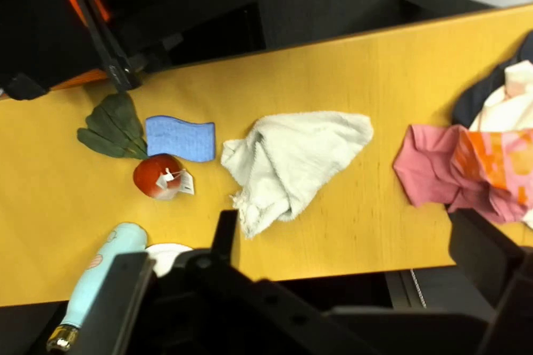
The estimated width of the towel near (302, 146) is 5.4in.
Taking its longest dimension, the towel near (302, 146) measures about 9.2in.
